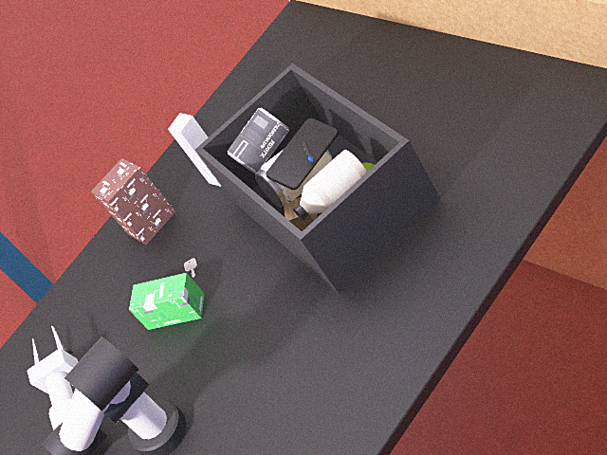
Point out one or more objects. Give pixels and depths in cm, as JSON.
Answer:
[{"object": "box", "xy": [167, 301], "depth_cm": 217.5}]

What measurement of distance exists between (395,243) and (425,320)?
0.632ft

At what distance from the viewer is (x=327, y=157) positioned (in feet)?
7.233

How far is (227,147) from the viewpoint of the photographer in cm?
228.0

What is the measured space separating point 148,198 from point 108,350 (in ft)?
2.008

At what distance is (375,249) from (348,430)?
356 mm

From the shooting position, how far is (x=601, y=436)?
2696 mm

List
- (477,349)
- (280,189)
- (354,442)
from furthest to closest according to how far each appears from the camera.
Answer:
(477,349), (280,189), (354,442)

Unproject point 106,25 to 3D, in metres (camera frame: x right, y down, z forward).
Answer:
(-0.796, -0.820, 4.671)

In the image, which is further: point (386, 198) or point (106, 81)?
point (106, 81)

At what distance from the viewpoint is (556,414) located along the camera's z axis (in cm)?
277.9

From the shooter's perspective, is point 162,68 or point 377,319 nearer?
point 377,319

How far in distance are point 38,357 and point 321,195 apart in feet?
2.086

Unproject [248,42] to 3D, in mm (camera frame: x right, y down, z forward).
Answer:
(-202, -675, 4201)

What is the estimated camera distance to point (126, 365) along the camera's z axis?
1813 millimetres

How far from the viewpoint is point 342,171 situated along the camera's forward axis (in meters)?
2.089

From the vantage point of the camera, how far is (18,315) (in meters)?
3.823

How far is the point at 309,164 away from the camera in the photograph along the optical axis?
7.093ft
